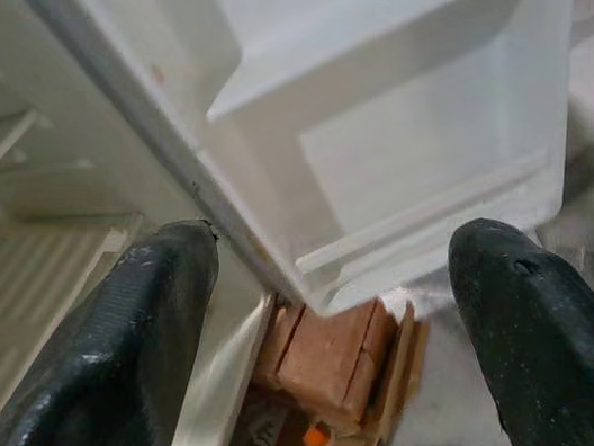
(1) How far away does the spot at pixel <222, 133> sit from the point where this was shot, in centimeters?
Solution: I'd estimate 42.4cm.
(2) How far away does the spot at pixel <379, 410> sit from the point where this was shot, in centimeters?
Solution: I'd estimate 78.8cm.
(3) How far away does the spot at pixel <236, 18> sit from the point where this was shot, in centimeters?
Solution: I'd estimate 40.1cm.
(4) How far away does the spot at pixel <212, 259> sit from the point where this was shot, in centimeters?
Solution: I'd estimate 10.0cm.
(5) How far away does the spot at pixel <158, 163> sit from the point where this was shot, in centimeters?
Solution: I'd estimate 52.4cm.
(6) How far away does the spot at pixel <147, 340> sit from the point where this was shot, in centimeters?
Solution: I'd estimate 6.4cm.
